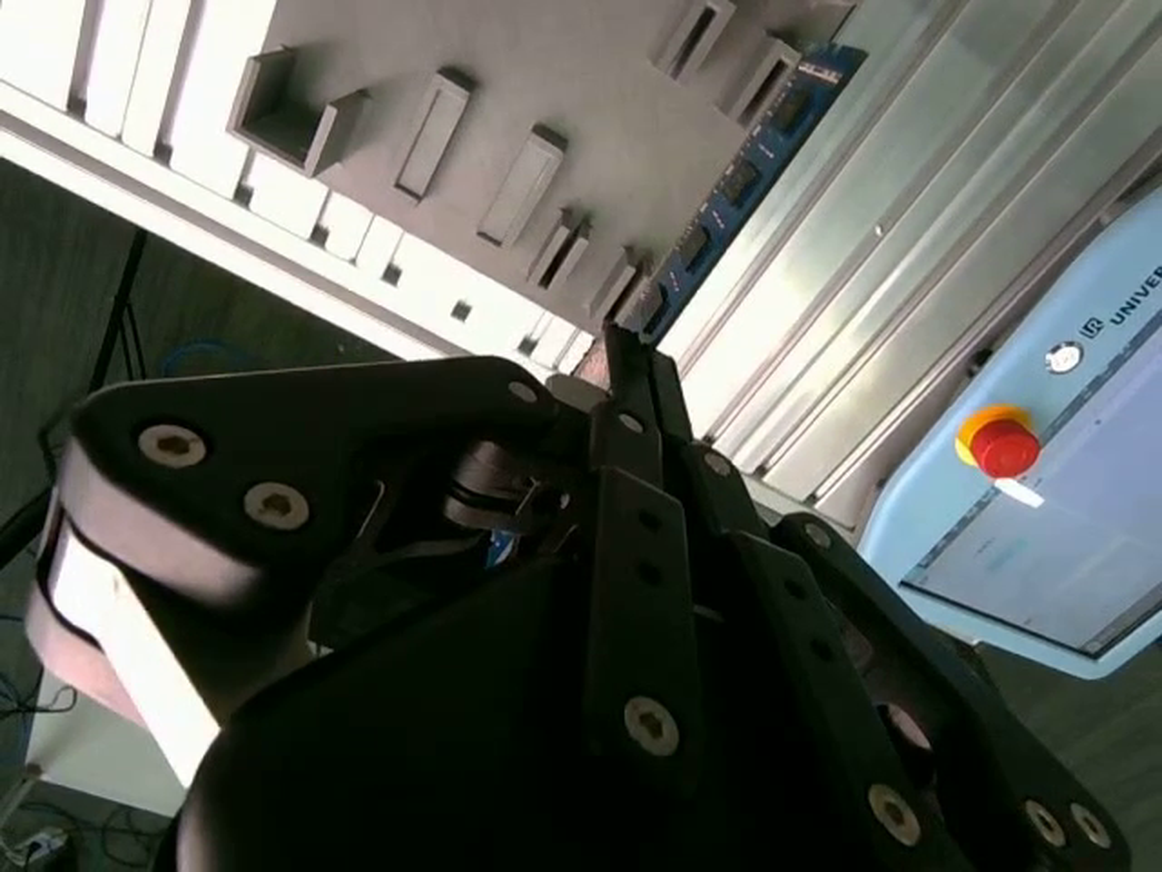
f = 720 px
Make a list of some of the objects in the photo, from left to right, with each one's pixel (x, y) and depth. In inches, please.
grey slotted fixture plate: [641, 148]; 12.9 in
grey slotted fixture plate: [974, 149]; 13.0 in

